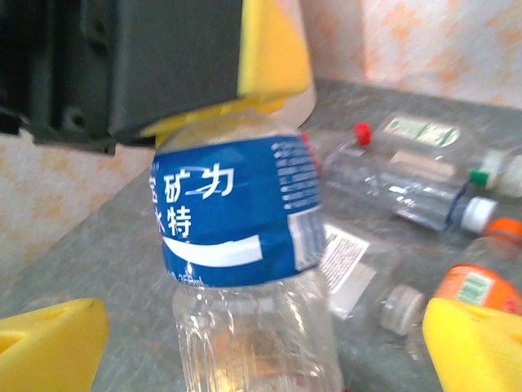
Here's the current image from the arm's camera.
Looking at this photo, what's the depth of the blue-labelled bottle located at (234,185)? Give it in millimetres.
97
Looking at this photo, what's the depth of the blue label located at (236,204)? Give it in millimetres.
97
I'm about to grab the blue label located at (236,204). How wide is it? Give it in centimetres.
5.6
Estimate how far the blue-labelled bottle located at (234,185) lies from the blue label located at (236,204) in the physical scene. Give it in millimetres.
6
